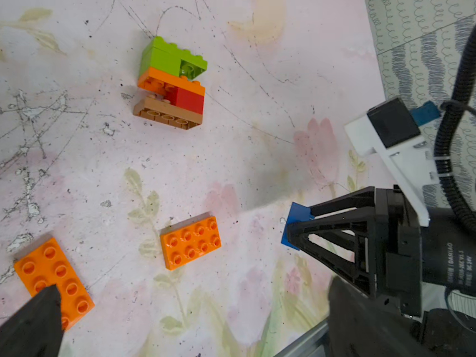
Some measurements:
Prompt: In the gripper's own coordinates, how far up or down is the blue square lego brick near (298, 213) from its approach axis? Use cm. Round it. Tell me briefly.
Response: You'd move 10 cm down.

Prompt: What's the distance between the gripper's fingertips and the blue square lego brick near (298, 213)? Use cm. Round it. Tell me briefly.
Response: Around 22 cm, I'd say.

